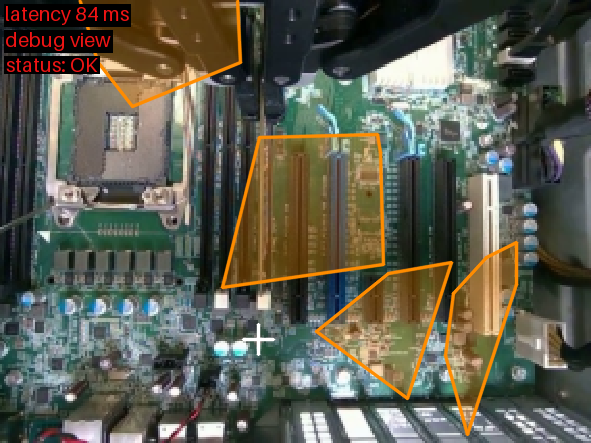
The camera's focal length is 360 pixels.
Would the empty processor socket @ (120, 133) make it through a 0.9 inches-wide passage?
no
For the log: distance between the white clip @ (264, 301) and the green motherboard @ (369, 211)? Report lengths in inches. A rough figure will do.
3 inches
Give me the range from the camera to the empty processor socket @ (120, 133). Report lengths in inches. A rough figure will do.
8 inches
